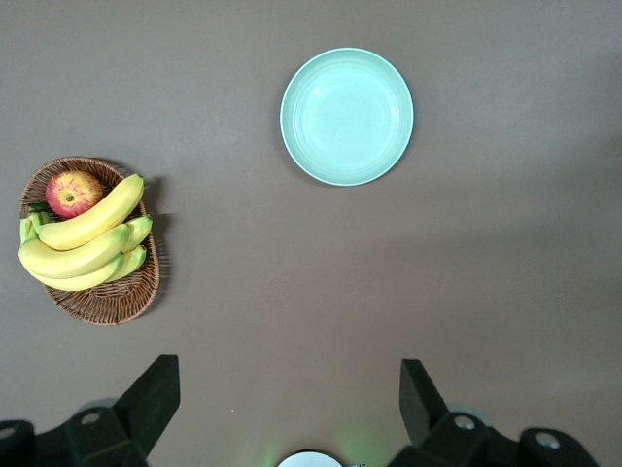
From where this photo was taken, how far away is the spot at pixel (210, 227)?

62.3 centimeters

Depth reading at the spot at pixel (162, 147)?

59.8 centimeters

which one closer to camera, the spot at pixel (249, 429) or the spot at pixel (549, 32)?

the spot at pixel (549, 32)

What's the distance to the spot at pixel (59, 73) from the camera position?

57.6 centimeters

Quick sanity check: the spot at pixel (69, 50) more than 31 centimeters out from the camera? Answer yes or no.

yes

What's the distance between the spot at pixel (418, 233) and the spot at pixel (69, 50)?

61.3 centimeters

